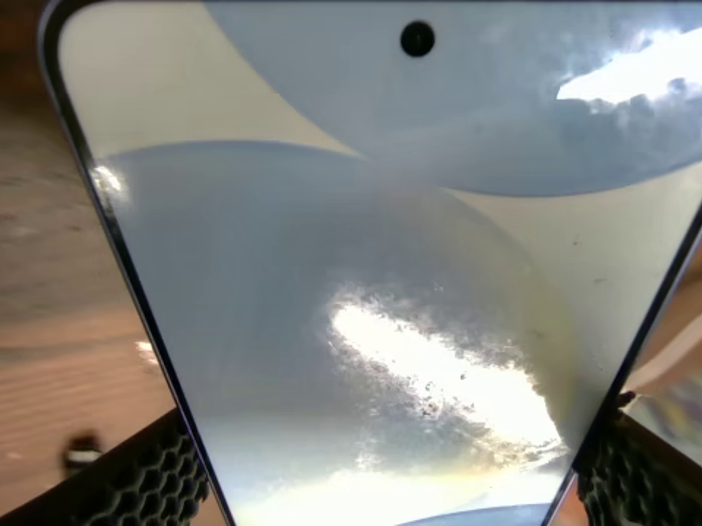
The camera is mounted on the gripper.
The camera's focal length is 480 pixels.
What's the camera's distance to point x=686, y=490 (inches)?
2.6 inches
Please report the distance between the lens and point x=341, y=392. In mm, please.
75 millimeters
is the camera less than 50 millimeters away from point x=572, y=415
nope
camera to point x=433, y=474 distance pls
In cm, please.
8.7 centimeters
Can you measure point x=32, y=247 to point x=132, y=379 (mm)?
57 millimeters
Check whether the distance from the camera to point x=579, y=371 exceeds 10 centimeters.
nope
